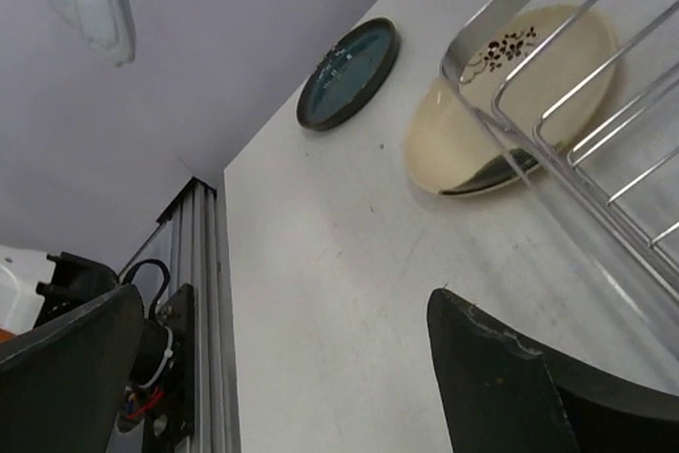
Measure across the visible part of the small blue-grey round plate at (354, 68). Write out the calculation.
Physical size ≈ 13.9 cm
Edge pixels: (300, 124), (396, 29)
Apparent size = √((396 − 300)² + (124 − 29)²) = 135 px
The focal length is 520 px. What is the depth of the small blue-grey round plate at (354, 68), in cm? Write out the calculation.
Depth = focal length × physical size / apparent size = 520 × 13.9 / 135 = 53.5 cm
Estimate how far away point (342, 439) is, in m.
0.318
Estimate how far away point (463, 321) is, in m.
0.119
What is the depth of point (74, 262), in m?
0.480
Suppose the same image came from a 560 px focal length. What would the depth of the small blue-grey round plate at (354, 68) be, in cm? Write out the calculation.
Depth = focal length × physical size / apparent size = 560 × 13.9 / 135 = 57.7 cm
